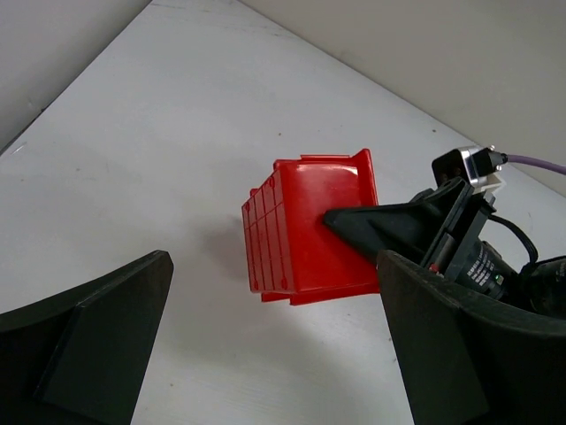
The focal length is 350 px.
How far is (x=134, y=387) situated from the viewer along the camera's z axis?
0.380 ft

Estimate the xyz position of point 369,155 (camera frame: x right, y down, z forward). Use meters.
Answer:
(0.068, -0.051, 0.282)

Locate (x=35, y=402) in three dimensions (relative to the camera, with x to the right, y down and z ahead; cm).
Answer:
(-5.2, 3.9, 7.2)

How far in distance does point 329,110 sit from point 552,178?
0.56 meters

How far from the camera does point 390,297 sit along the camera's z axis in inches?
5.18

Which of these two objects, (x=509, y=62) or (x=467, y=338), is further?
(x=509, y=62)

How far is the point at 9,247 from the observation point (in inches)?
13.65

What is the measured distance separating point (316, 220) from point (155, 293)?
15.5 centimetres

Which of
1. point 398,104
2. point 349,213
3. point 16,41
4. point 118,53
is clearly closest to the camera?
point 349,213

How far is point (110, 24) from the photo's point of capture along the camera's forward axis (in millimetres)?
510

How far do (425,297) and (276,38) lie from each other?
64.6cm

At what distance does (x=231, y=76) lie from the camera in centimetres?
55.6

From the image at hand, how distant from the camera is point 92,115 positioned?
17.23 inches

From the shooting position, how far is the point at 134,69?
490 millimetres

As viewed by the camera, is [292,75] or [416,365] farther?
[292,75]

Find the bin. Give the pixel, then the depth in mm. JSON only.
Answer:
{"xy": [309, 228], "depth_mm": 264}

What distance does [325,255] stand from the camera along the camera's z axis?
0.865ft

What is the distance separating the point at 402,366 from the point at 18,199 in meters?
0.42
